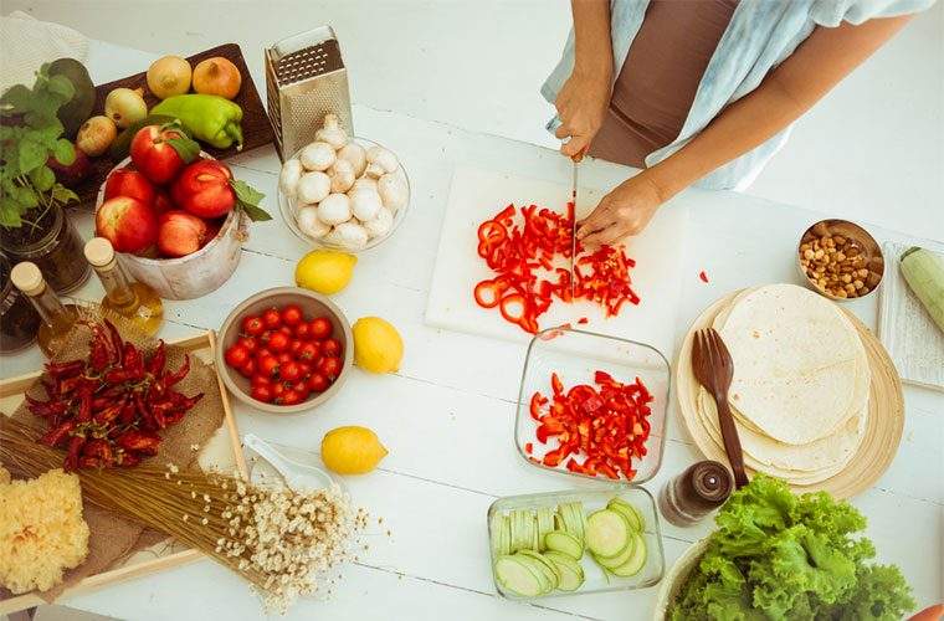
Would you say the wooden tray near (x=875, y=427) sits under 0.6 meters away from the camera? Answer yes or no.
no
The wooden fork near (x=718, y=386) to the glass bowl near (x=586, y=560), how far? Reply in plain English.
About 0.26 meters apart.
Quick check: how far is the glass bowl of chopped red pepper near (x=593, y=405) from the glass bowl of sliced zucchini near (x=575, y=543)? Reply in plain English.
Approximately 0.18 meters.
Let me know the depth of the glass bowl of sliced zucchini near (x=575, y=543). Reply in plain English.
Maybe 1.34 meters.
